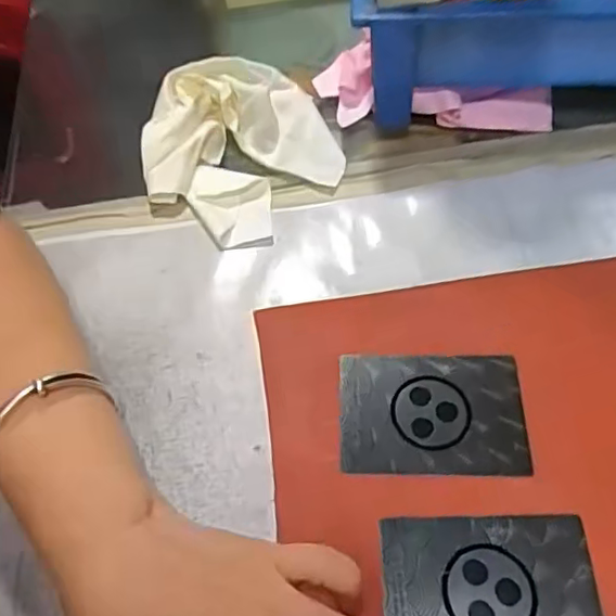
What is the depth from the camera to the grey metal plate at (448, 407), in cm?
30.9
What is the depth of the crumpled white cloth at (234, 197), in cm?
40.7
